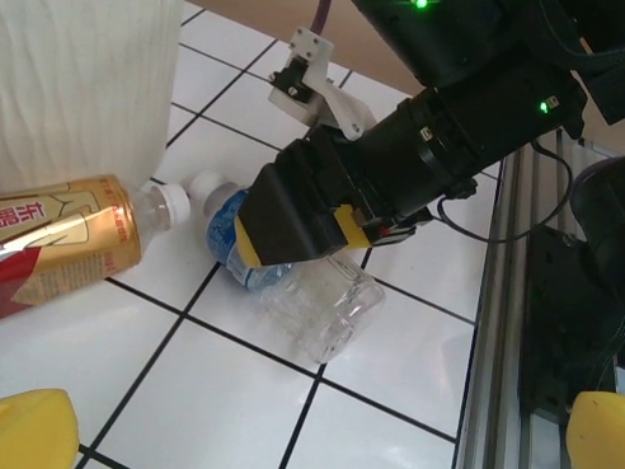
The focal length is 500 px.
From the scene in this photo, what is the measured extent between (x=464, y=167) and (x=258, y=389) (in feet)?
0.60

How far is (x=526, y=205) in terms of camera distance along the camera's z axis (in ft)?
1.68

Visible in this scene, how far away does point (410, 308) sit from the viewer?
0.39 meters

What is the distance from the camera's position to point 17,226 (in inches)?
11.02

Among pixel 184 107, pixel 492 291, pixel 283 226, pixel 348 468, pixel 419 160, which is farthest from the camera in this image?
pixel 184 107

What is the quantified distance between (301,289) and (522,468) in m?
0.19

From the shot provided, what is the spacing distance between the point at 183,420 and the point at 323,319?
11.8 centimetres

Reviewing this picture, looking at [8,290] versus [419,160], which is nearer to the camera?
[419,160]

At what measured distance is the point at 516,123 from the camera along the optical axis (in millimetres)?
228

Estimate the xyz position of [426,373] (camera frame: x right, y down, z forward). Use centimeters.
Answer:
(8.0, 9.8, 35.4)

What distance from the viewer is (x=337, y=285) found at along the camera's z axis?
0.39 m

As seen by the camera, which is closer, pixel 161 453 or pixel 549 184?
pixel 161 453

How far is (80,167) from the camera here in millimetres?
332

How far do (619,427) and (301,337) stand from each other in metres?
0.28

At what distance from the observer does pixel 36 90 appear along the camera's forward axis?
0.891 ft

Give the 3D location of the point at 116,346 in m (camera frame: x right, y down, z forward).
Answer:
(-0.123, 0.070, 0.315)

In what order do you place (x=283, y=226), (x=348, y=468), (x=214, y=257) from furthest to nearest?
(x=214, y=257) > (x=348, y=468) > (x=283, y=226)

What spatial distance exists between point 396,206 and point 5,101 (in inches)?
8.62

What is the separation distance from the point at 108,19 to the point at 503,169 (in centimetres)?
42.5

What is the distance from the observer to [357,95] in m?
0.57

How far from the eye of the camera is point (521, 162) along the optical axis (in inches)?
22.20

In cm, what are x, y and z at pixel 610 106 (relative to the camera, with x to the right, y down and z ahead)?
(12.9, -5.6, 21.5)
